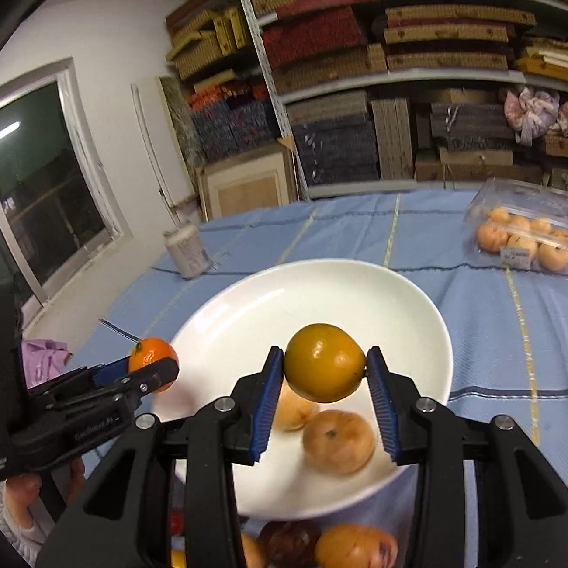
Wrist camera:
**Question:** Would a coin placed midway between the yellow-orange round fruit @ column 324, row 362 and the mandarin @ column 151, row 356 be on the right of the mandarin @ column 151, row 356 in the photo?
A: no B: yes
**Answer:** B: yes

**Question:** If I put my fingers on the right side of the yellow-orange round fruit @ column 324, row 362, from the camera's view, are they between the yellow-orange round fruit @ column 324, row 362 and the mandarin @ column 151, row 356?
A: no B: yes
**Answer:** A: no

